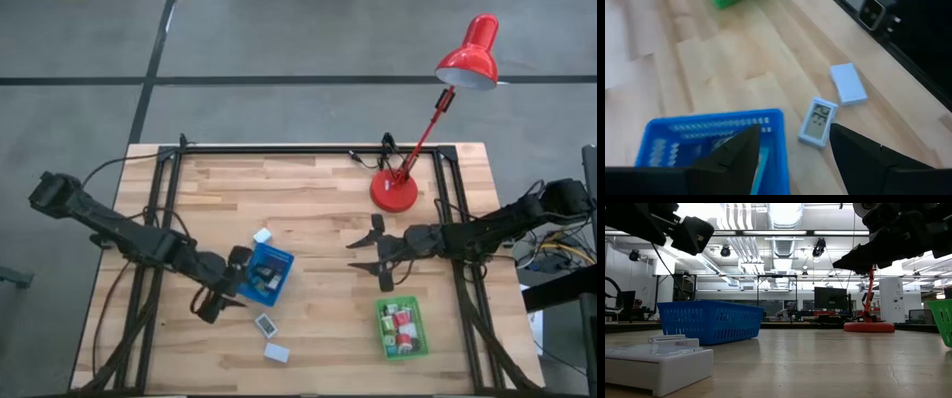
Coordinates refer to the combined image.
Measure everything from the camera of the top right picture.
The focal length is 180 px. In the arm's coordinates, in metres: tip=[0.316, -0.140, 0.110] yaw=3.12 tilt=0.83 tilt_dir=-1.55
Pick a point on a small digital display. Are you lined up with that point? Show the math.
Small digital display: pixel (817, 121)
Where the gripper would land if lowered straight down: (793, 160)
Gap right in the picture ≈ 0.032 m
Gap up in the picture ≈ 0.046 m
Picture right, in the arm's axes = (cos(yaw), sin(yaw)) = (cos(3.12), sin(3.12)) = (-1.000, 0.022)
Picture up, in the arm's axes = (-sin(yaw), cos(yaw)) = (-0.022, -1.000)
Move = gap right × picture right + gap up × picture up = 0.032 × (-1.000, 0.022) + 0.046 × (-0.022, -1.000) = (-0.033, -0.045) m
New position = tip + move = (0.316, -0.140) + (-0.033, -0.045) = (0.283, -0.185) m
Length of the move = √((-0.033)² + (-0.045)²) = 0.056 m
Lined up (within 0.02 m)? 0.056 ≥ 0.02, so no
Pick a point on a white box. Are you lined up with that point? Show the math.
White box: pixel (848, 83)
Where the gripper would land if lowered straight down: (793, 160)
Gap right in the picture ≈ 0.080 m
Gap up in the picture ≈ 0.099 m
Picture right, in the arm's axes = (cos(yaw), sin(yaw)) = (cos(3.12), sin(3.12)) = (-1.000, 0.022)
Picture up, in the arm's axes = (-sin(yaw), cos(yaw)) = (-0.022, -1.000)
Move = gap right × picture right + gap up × picture up = 0.080 × (-1.000, 0.022) + 0.099 × (-0.022, -1.000) = (-0.082, -0.097) m
New position = tip + move = (0.316, -0.140) + (-0.082, -0.097) = (0.234, -0.237) m
Length of the move = √((-0.082)² + (-0.097)²) = 0.127 m
Lined up (within 0.02 m)? 0.127 ≥ 0.02, so no
